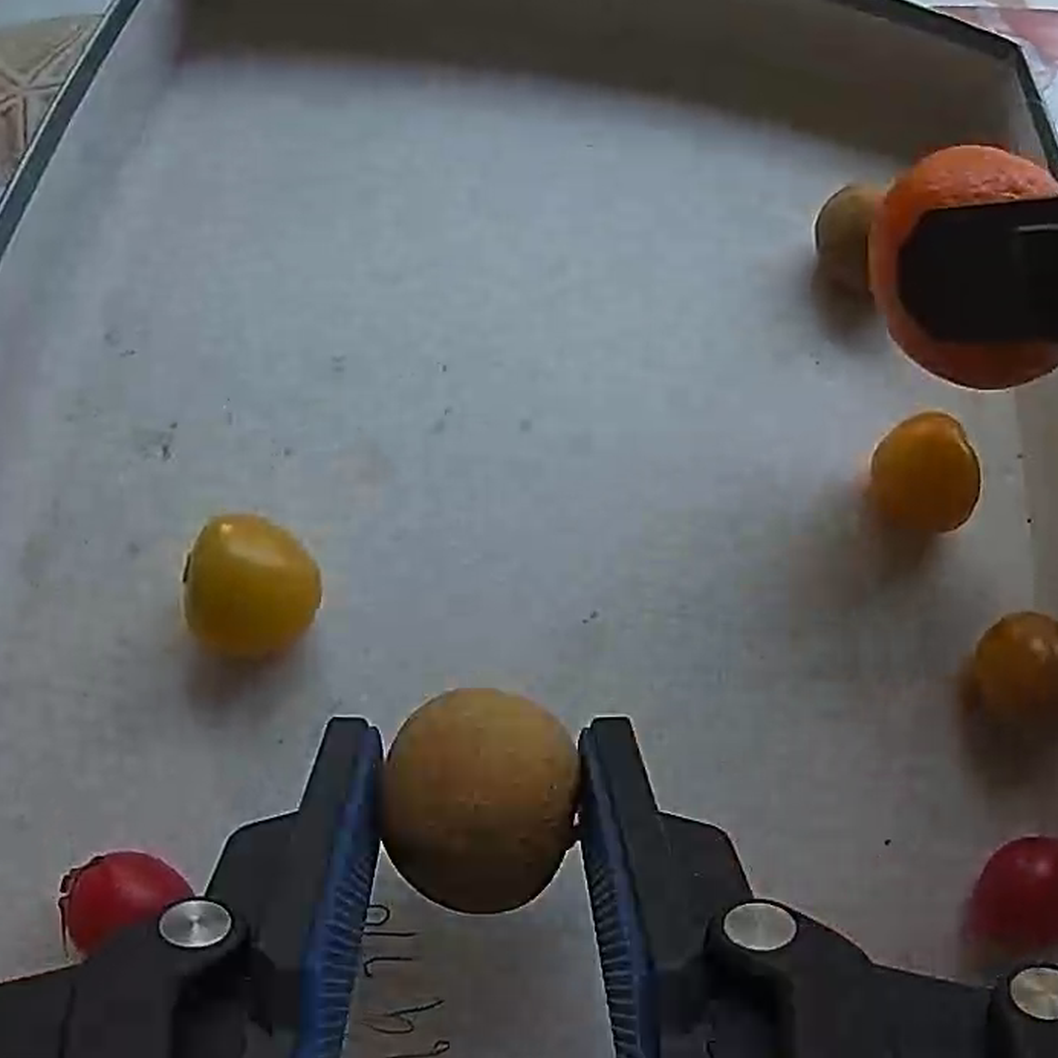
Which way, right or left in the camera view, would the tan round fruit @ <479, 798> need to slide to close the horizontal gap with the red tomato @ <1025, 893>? right
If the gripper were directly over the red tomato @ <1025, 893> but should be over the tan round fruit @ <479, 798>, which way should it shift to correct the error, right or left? left
